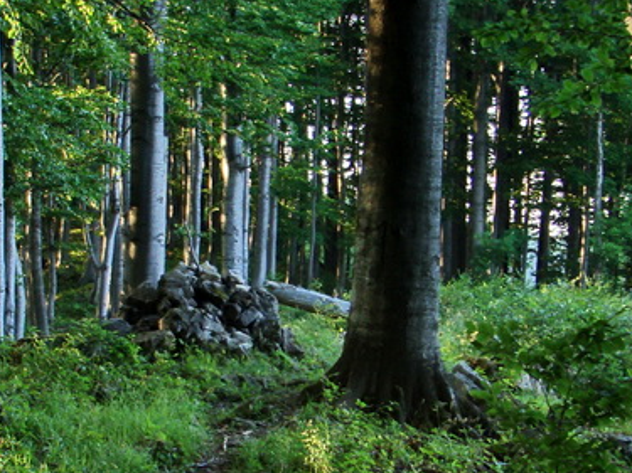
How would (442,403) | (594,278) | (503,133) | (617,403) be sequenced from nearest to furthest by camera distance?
(617,403), (442,403), (594,278), (503,133)

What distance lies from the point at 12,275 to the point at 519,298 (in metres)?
10.6

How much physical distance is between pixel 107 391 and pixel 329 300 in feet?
35.7

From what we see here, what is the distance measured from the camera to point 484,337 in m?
2.89

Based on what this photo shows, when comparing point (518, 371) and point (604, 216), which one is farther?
point (604, 216)

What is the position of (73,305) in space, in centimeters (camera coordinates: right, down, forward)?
(-979, 283, 3458)

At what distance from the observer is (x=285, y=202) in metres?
30.6

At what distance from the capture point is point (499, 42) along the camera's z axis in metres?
4.70

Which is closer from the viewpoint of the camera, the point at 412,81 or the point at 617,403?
the point at 617,403

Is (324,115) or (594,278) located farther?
(324,115)

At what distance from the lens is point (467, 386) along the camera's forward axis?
30.8ft

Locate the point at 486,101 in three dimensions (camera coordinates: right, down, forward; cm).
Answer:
(562, -439, 2871)

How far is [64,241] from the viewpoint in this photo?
37.2m

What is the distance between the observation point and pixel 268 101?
1866 cm

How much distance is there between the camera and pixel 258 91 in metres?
17.1

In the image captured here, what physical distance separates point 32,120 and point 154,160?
2.22 m

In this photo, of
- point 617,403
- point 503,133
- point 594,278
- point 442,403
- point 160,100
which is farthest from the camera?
point 503,133

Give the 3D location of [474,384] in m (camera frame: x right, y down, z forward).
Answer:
(1.80, 1.69, 9.63)

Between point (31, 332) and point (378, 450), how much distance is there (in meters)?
6.40

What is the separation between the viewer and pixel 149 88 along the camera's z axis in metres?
13.4

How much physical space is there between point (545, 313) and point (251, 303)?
5829 mm

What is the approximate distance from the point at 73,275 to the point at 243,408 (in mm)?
34228

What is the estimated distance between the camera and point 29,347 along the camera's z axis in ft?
34.2
